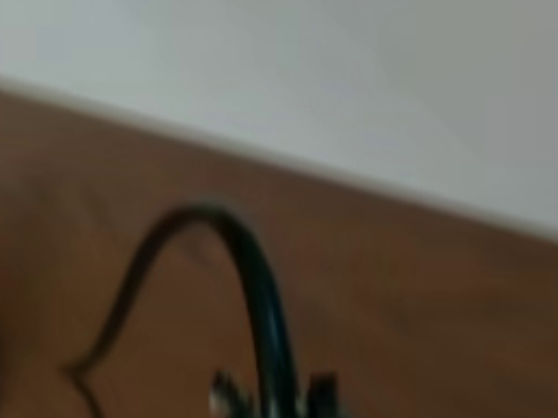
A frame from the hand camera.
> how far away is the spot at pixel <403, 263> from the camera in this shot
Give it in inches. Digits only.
20.8
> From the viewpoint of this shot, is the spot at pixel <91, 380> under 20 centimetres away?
no
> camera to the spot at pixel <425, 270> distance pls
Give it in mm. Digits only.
519
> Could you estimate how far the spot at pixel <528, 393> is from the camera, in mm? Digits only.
436
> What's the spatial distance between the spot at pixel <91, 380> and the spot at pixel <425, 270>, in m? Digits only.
0.259
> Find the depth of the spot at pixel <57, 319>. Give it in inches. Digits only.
22.1
